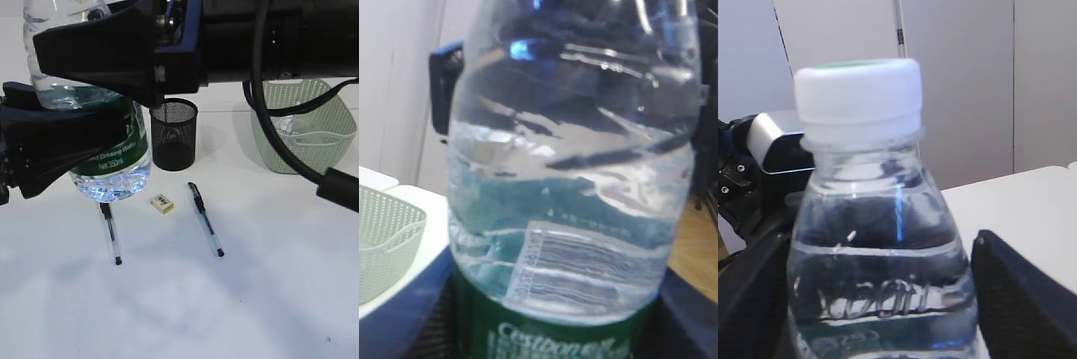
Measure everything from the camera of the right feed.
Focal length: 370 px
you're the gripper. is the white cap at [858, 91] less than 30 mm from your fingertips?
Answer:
nope
